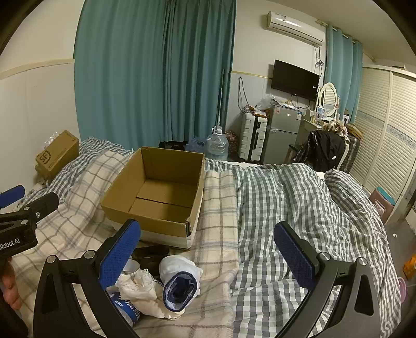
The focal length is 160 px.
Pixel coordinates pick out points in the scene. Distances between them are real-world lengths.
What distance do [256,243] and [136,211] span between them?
29.8 cm

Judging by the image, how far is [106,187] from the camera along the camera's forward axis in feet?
1.353

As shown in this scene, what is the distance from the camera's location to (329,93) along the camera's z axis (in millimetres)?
1654

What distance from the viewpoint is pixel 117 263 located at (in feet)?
0.223

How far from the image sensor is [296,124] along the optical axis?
1.727m

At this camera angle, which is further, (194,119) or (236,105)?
(194,119)

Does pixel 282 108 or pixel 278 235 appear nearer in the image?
pixel 278 235

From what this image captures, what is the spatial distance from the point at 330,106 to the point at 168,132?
2.566 metres

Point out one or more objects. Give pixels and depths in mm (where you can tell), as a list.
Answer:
- water jug [217, 145]
- blue-labelled packet [125, 309]
- rumpled green-checked duvet [299, 203]: 365 mm

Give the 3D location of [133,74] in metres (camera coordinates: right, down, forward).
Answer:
(-0.704, -0.943, 1.177)

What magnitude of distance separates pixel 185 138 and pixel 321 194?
2248 millimetres

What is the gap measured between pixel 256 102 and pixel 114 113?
1.775 metres

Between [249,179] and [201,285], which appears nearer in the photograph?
[201,285]

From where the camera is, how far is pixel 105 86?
2.804ft

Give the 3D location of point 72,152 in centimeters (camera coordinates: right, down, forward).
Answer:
(-55.8, -9.3, 48.4)

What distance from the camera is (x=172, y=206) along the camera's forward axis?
40.3 cm

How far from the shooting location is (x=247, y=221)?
367mm

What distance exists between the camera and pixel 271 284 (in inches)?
8.40
